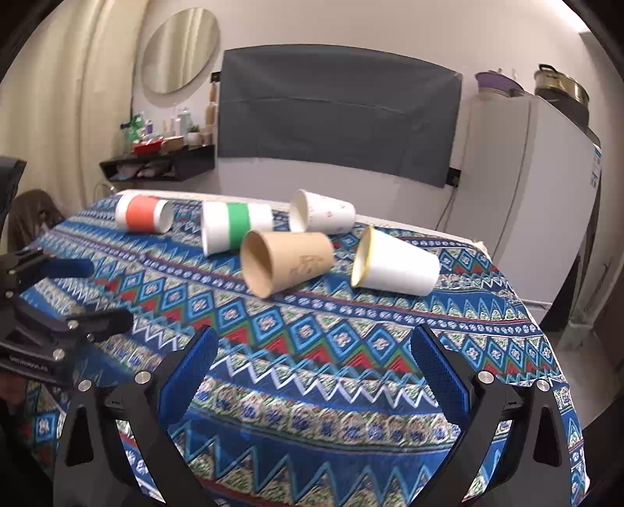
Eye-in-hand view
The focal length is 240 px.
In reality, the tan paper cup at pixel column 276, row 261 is 5.6 cm wide.
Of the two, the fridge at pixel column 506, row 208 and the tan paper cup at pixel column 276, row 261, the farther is the fridge.
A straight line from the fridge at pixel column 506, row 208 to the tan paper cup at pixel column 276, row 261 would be 79.7 cm long.
